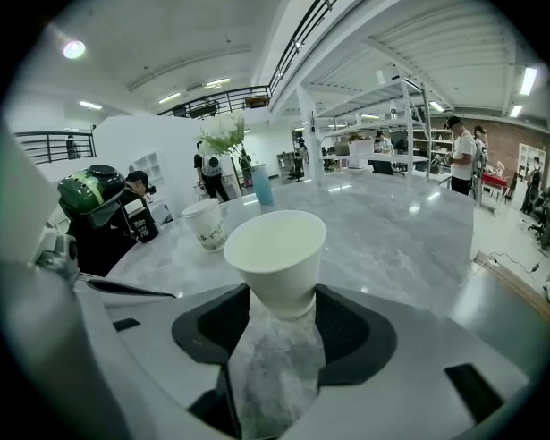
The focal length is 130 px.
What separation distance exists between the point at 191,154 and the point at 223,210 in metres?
3.36

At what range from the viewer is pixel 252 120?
13.057ft

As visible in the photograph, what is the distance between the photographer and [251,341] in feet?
0.34

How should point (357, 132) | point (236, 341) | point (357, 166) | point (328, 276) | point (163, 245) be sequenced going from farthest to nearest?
point (357, 166)
point (357, 132)
point (163, 245)
point (328, 276)
point (236, 341)

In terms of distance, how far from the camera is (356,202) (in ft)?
1.05

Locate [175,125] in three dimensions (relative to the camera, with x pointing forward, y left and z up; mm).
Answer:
(2486, 2435, 2277)

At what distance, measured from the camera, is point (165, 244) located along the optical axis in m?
0.35

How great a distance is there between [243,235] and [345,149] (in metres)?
2.45

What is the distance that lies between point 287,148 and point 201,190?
12.104 feet

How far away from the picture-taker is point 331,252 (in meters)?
0.19

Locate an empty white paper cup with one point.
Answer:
(276,255)

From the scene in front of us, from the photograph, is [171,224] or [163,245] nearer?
[163,245]

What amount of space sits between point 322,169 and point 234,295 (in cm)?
316.4

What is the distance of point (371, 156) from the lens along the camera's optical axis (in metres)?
1.46

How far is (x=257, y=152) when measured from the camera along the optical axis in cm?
486.4

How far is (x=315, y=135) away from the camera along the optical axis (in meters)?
2.50

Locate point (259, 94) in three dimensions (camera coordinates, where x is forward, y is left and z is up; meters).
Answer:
(3.761, 0.590, 4.447)

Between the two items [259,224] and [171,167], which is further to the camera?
[171,167]
